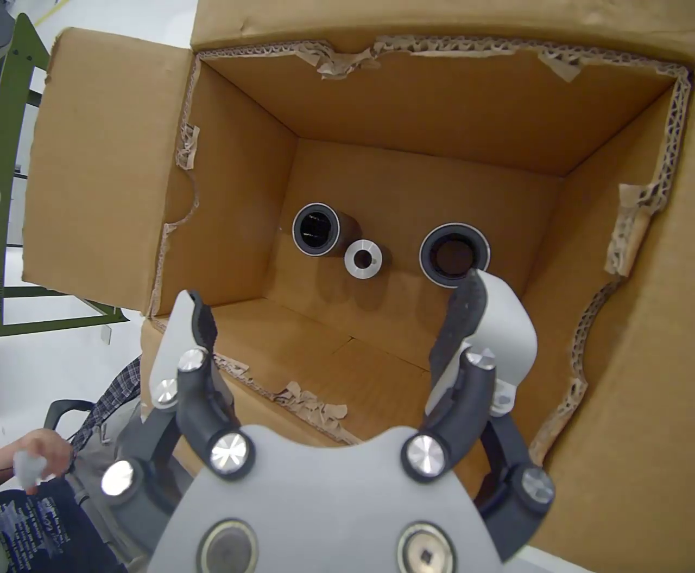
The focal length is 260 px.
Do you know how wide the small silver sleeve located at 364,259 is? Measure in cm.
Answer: approx. 3.8 centimetres
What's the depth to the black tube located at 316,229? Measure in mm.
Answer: approx. 267 millimetres
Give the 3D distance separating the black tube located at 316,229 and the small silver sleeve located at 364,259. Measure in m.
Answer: approx. 0.058 metres
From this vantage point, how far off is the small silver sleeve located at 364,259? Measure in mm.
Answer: approx. 261 millimetres
